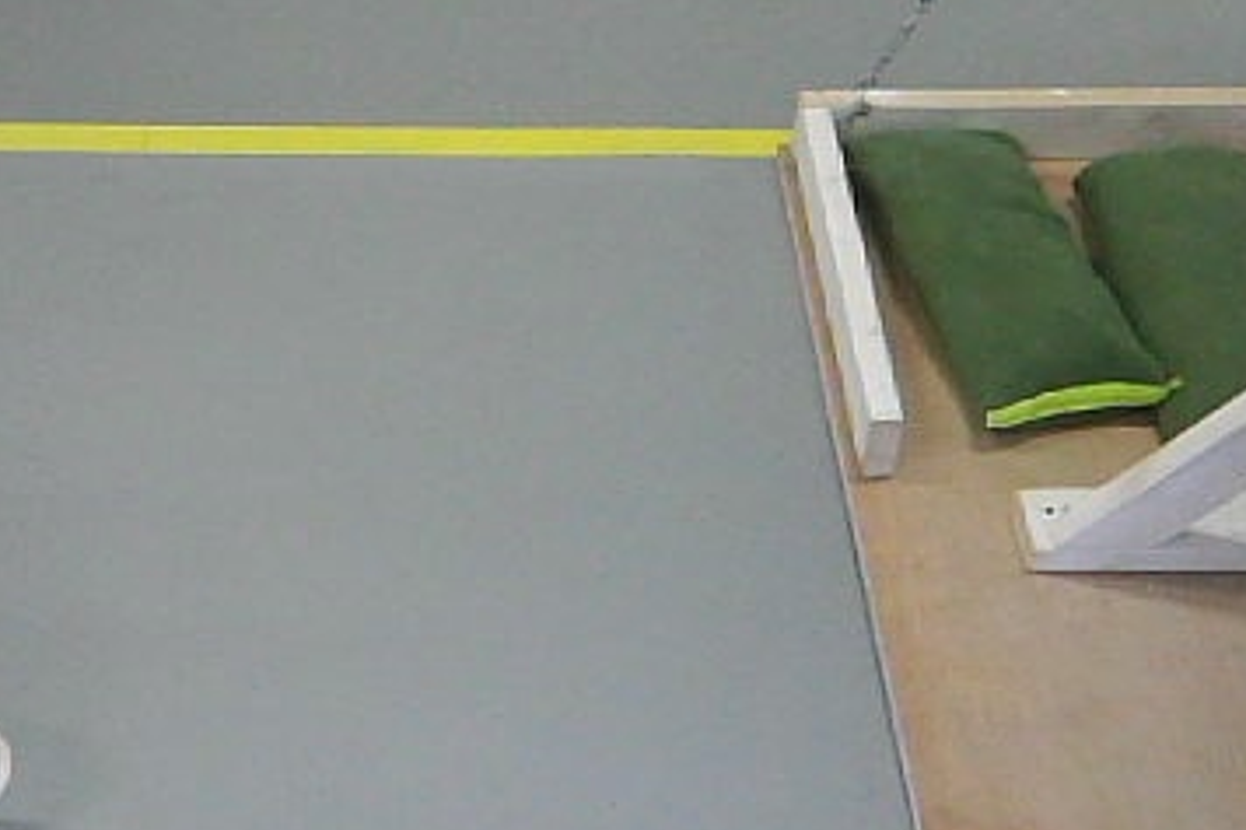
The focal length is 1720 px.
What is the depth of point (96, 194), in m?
2.041
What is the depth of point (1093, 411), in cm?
176.6
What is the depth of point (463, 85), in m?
2.192
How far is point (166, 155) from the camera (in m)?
2.079
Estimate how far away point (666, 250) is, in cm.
197.9
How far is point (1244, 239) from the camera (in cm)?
184.4
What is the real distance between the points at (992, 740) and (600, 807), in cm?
35.1
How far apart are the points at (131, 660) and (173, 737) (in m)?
0.104
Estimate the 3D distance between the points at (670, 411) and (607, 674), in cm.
35.1
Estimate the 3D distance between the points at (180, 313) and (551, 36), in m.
0.714
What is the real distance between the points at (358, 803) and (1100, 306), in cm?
93.9
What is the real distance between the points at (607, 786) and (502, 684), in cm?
14.0
